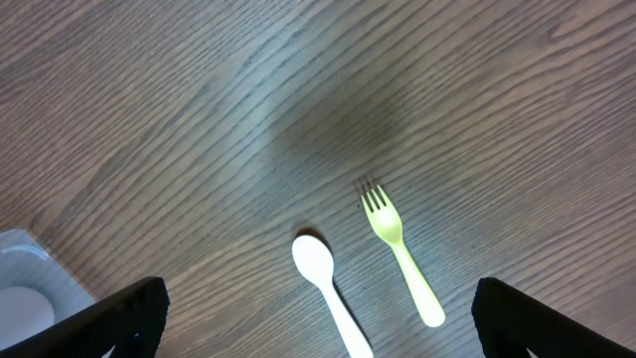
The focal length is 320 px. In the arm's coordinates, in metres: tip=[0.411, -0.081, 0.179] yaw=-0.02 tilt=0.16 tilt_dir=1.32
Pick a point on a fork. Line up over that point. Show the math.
Fork: pixel (383, 215)
Where the gripper would land: (308, 159)
Gap right in the image: about 0.065 m
Gap up in the image: about -0.048 m
Image right, in the arm's axes = (cos(yaw), sin(yaw)) = (cos(-0.02), sin(-0.02)) = (1.000, -0.020)
Image up, in the arm's axes = (-sin(yaw), cos(yaw)) = (0.020, 1.000)
Move = gap right * image right + gap up * image up = 0.065 * (1.000, -0.020) + (-0.048) * (0.020, 1.000) = (0.064, -0.049) m
Goal = tip + move = (0.411, -0.081) + (0.064, -0.049) = (0.475, -0.130) m
Distance to move = sqrt(0.064^2 + (-0.049)^2) = 0.081 m
Lined up to begin with (within 0.02 m)? 0.081 >= 0.02, so no
